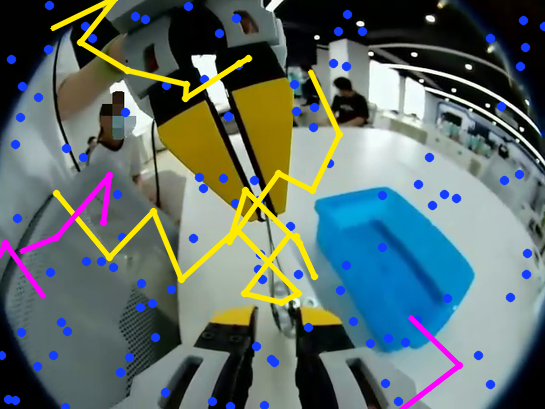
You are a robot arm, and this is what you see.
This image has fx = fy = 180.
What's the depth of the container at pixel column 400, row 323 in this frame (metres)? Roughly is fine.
0.09 meters

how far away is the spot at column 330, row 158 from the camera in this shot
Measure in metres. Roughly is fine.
0.44 meters

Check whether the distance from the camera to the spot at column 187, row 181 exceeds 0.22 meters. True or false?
true

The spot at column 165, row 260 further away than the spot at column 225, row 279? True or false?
true

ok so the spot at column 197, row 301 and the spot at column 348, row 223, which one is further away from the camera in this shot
the spot at column 348, row 223

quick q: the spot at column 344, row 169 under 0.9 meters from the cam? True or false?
true

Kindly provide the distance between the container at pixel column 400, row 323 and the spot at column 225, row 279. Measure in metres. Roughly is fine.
0.17 meters

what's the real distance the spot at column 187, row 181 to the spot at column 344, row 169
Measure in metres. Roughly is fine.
0.36 meters

